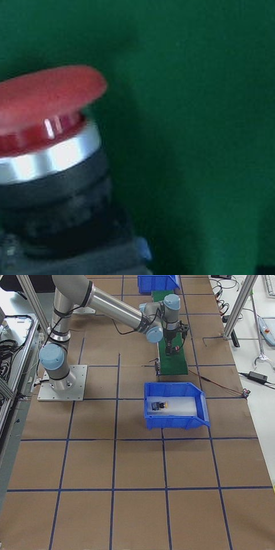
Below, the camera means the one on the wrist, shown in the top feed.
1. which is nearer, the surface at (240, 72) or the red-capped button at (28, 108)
The red-capped button at (28, 108)
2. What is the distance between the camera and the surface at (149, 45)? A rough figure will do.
15 centimeters
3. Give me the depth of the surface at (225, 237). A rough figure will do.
16 centimeters
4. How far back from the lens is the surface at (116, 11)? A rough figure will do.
15 centimeters
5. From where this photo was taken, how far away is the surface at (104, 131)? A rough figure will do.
16 centimeters
